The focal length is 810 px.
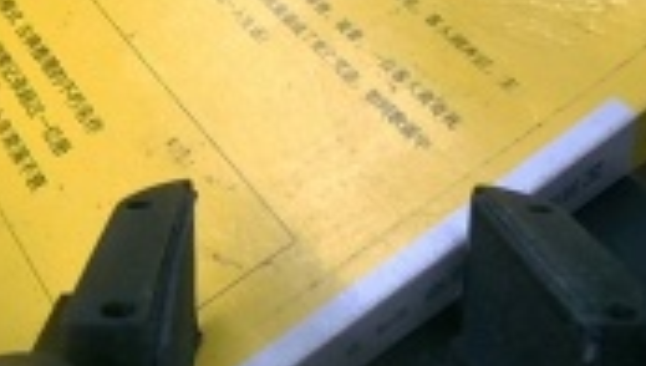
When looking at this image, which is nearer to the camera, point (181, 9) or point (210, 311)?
point (210, 311)

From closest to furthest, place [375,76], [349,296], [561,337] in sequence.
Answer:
[561,337] → [349,296] → [375,76]

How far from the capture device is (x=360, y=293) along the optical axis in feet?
0.325

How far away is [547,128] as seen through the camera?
107 millimetres

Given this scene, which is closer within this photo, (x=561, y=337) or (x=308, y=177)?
(x=561, y=337)

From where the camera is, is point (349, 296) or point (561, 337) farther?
point (349, 296)

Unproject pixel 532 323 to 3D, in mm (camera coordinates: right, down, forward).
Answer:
(20, 14, 80)

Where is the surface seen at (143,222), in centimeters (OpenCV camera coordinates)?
(-1.9, 0.4, 8.5)

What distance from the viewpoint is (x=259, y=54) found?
0.127 metres

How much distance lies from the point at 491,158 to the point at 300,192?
0.082ft

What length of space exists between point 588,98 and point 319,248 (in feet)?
0.133

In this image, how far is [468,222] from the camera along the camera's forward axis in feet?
0.335

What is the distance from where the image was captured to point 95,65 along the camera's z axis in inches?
5.24

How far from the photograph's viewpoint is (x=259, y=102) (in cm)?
12.1

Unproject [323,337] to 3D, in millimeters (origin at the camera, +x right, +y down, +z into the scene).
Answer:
(0, 19, 97)

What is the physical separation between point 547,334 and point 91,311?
0.137 feet

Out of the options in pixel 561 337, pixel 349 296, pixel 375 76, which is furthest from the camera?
pixel 375 76

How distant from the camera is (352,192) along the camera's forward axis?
10.6 cm

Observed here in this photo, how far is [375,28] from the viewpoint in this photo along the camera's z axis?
12.5 centimetres

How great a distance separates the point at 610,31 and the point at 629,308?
5.5 cm

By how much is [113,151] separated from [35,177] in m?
0.013

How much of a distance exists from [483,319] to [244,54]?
5.9cm

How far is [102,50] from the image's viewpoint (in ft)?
0.442
